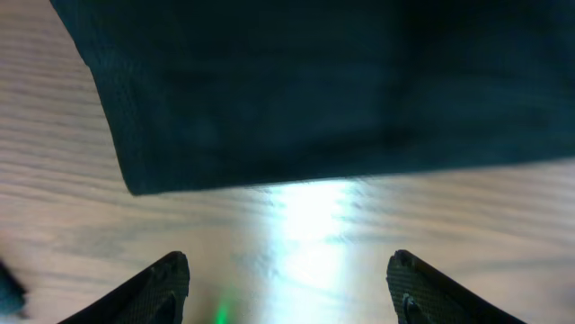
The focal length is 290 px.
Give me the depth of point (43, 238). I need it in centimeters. About 16.6 cm from the camera.
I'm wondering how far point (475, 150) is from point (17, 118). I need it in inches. Best guess: 7.5 in.
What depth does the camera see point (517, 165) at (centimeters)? Its depth is about 12.5 cm.
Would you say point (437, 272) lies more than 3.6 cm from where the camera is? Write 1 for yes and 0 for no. 1
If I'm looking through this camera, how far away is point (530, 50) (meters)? Looks like 0.097 m.
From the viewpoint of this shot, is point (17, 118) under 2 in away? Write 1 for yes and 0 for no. 0
